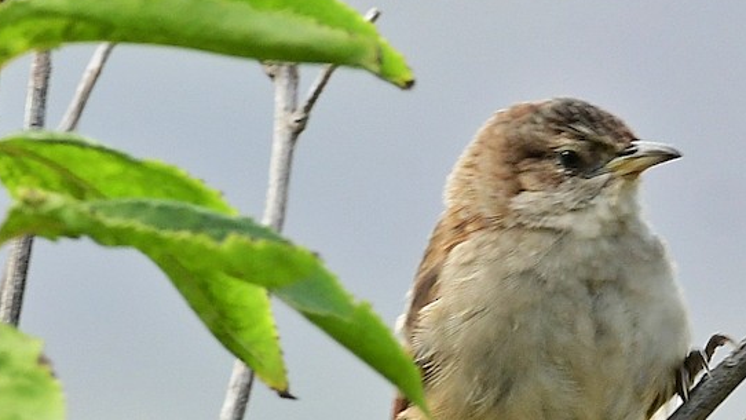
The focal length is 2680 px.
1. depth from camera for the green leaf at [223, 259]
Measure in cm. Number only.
45.7
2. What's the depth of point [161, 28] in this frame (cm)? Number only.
46.9
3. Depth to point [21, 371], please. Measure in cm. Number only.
44.9
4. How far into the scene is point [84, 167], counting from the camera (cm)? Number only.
48.0
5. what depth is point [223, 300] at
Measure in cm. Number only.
48.4
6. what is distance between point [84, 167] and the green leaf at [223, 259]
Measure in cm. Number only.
4.1
